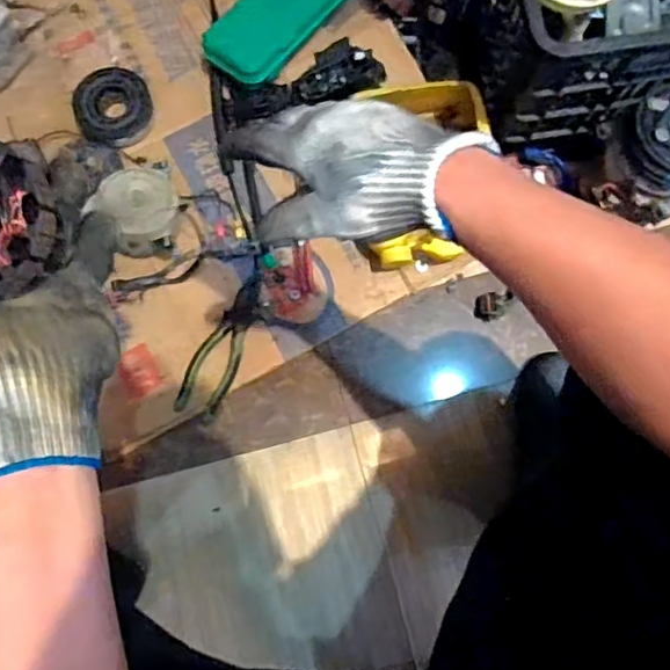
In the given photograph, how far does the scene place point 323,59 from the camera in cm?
88.7

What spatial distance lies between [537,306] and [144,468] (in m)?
0.636

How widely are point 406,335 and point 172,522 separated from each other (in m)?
0.388

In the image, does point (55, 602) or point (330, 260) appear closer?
point (55, 602)

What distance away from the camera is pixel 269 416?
85.0 centimetres

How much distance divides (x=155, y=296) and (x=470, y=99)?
0.483m

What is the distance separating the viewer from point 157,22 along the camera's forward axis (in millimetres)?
957

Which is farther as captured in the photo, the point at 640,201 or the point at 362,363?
the point at 362,363

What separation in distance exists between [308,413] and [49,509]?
56.5 cm

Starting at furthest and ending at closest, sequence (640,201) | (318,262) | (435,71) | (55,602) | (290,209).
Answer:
(435,71) → (318,262) → (640,201) → (290,209) → (55,602)

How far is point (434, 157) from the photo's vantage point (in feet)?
1.164

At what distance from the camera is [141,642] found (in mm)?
475

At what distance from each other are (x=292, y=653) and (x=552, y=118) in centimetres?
72.5

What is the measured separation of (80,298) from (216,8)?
759 millimetres

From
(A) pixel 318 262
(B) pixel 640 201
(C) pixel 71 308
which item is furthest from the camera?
(A) pixel 318 262

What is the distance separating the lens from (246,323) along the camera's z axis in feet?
2.806

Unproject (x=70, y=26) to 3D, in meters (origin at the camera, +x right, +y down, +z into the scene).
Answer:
(-0.391, -0.456, 0.959)

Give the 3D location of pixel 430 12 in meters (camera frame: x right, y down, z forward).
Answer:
(0.142, -0.479, 0.956)

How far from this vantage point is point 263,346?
0.855 meters

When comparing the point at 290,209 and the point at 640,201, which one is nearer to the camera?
the point at 290,209

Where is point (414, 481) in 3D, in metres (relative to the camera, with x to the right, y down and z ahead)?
(0.104, 0.192, 0.851)

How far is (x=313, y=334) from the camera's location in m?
0.862

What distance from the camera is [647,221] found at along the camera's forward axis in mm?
798
